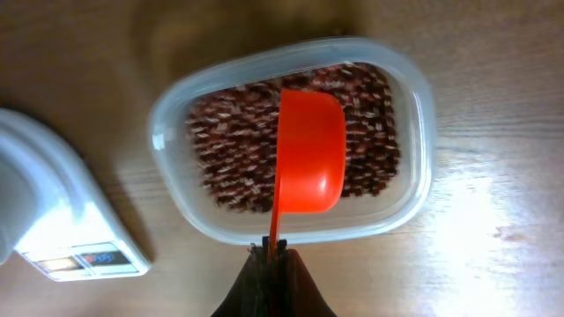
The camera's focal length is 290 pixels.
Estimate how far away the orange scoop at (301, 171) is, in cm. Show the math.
Physical size ≈ 2.7 cm
Edges: (276, 170), (343, 175)
Apparent size = sqrt((343 - 276)^2 + (175 - 170)^2) = 67 px
Depth = focal length * physical size / apparent size = 290 * 2.7 / 67 = 11.7 cm
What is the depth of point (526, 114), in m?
0.198
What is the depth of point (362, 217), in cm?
18.3
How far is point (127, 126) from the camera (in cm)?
26.1
